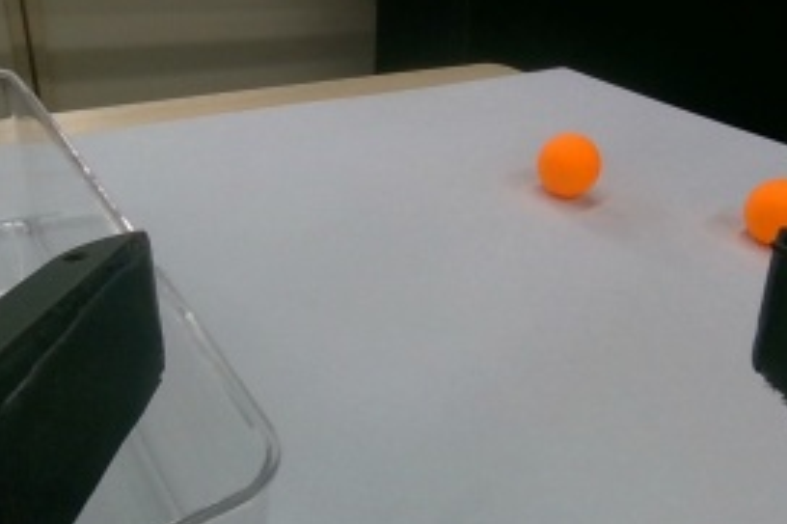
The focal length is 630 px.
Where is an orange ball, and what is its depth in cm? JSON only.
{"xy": [571, 160], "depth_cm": 38.7}
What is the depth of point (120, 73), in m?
1.496
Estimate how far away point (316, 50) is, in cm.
182.4
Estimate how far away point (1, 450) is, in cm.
5.5
